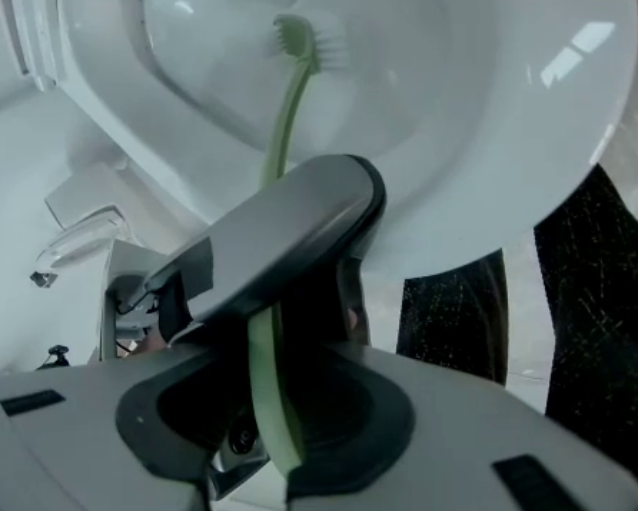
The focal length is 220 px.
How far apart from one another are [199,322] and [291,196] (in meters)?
0.057

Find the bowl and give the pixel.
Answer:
(499, 80)

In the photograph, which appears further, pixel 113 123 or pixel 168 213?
pixel 168 213

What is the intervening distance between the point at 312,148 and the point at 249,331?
226 mm

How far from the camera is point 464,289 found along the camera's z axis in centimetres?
31.3

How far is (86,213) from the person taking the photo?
0.543m

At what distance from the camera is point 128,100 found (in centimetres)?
14.3

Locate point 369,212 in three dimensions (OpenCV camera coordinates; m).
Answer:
(0.017, -0.014, 0.070)

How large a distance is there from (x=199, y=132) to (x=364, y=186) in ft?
0.688

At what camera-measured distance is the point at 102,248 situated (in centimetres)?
77.9

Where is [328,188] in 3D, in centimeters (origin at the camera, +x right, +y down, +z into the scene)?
(0.3, -2.1, 6.7)

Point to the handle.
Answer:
(292, 115)

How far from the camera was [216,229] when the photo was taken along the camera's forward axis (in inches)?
2.87

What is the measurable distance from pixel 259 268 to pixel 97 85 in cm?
30.8

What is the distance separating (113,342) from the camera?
7.3 cm

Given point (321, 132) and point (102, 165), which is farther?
point (102, 165)

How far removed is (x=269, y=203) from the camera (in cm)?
6.9

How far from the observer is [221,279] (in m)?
0.070

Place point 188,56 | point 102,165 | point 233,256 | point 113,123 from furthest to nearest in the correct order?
point 102,165 → point 188,56 → point 113,123 → point 233,256
